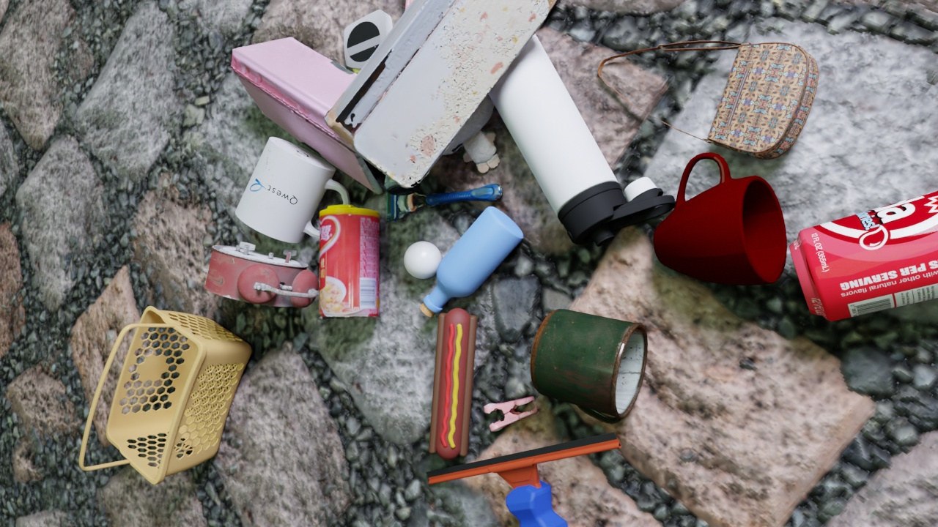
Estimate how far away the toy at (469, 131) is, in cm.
70.7
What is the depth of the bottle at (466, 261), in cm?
68.8
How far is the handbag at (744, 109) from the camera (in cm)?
60.3
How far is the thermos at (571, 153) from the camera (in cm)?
63.9
